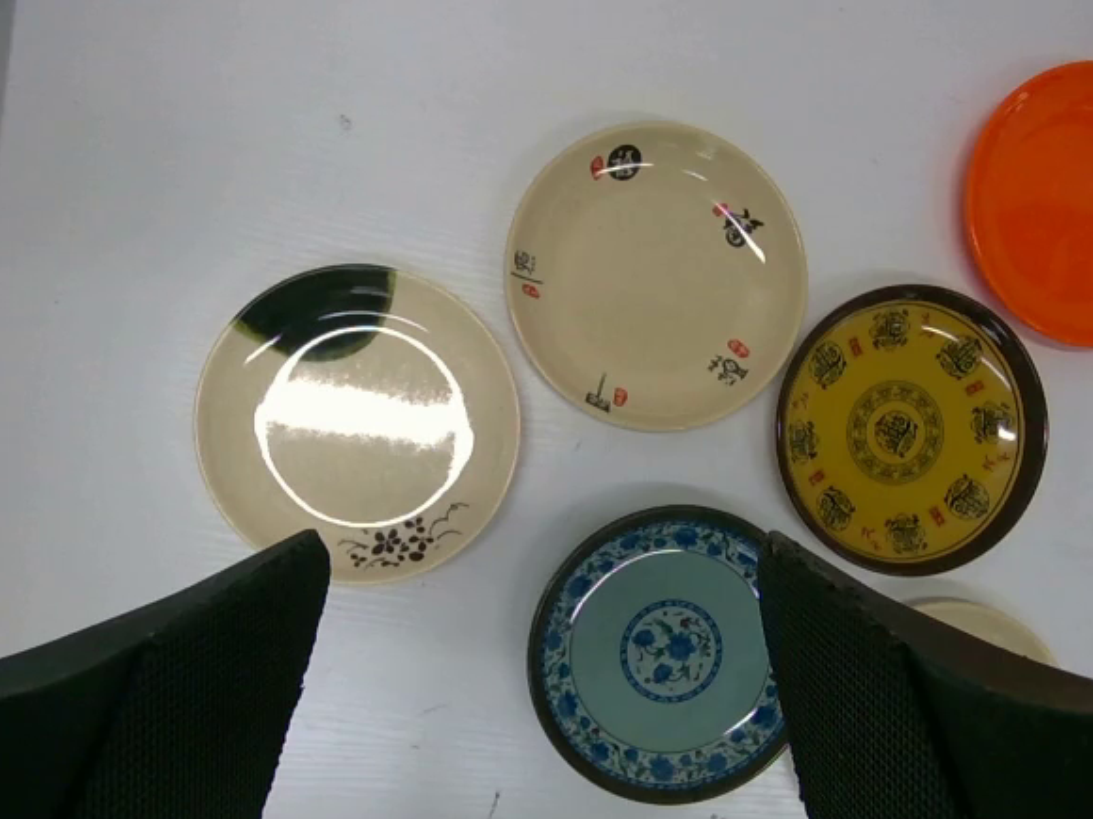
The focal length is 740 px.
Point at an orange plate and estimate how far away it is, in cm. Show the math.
Pixel: (1067, 187)
Edges: (1067, 64), (1067, 341)
Span in the image = 341 − 64 = 277 px
Physical span ≈ 15.0 cm
Depth = focal length × physical span ÷ span in the image = 740 × 15.0 ÷ 277 = 40.1 cm
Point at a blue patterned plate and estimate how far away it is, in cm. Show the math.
Pixel: (652, 688)
Edges: (637, 515), (666, 802)
Span in the image = √((666 − 637)² + (802 − 515)²) = 288 px
Physical span ≈ 14.7 cm
Depth = focal length × physical span ÷ span in the image = 740 × 14.7 ÷ 288 = 37.8 cm
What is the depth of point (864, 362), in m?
0.388
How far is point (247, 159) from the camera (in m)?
0.352
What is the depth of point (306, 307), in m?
0.352
